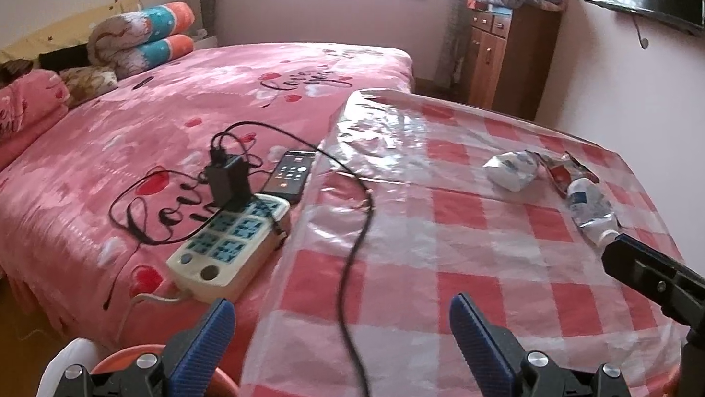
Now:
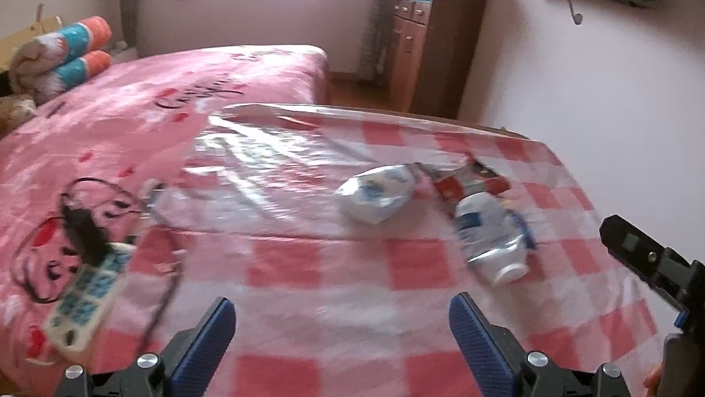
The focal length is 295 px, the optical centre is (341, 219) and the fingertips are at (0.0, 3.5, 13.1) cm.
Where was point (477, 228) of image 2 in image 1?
[584, 204]
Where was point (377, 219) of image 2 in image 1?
[517, 188]
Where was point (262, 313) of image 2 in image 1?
[452, 242]
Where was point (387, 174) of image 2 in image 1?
[519, 157]
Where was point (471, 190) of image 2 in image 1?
[576, 177]
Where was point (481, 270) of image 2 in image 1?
[588, 234]
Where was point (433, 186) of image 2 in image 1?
[548, 172]
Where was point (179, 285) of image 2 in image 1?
[374, 217]
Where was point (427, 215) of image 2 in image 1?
[546, 192]
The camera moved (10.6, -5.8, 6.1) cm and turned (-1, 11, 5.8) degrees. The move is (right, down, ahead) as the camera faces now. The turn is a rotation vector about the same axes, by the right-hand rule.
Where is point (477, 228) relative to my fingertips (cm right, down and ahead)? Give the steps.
In image 1: (584, 204)
Lens distortion: too large to triangulate
Estimated depth: about 25.6 cm
Right of the camera: about 12.9 cm
Down from the camera: about 0.9 cm
Offset = (right, down, depth) - fingertips = (12.9, 0.9, 25.6) - (0.0, 3.5, 13.1) = (12.9, -2.6, 12.5) cm
Between the fingers? no
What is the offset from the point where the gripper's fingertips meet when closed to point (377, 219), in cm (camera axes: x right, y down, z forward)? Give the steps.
In image 1: (517, 188)
Lens distortion: too large to triangulate
Estimated depth: about 26.6 cm
Right of the camera = (x - centre x) * depth / focal length = (377 - 341) * 26.6 / 295 = 3.2 cm
Down from the camera = (y - centre y) * depth / focal length = (219 - 219) * 26.6 / 295 = 0.0 cm
Offset = (right, down, depth) - fingertips = (3.2, 0.0, 26.6) - (0.0, 3.5, 13.1) = (3.2, -3.5, 13.5) cm
Between the fingers? no
